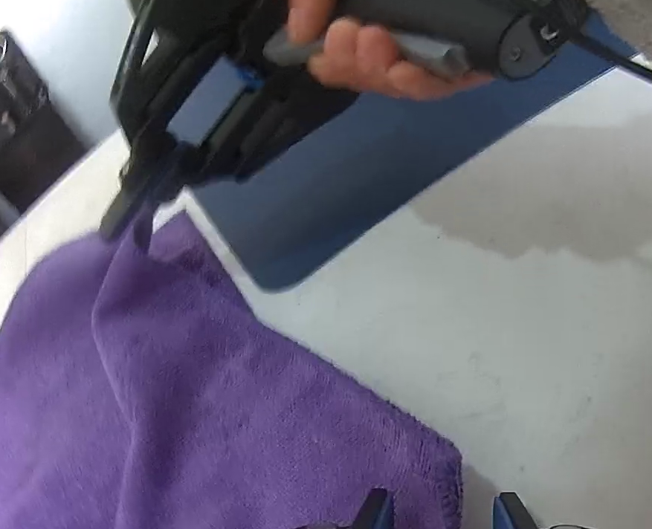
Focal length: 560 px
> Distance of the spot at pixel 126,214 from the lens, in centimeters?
26.1 cm, roughly.
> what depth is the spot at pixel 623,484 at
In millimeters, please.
Its depth is about 172 mm.
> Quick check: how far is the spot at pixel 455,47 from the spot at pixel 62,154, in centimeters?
I get 169.9 cm.
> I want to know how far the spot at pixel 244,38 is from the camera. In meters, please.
It's roughly 0.238 m from the lens.
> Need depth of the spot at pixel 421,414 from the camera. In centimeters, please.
Its depth is about 22.8 cm.
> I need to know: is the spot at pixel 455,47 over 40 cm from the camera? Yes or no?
no
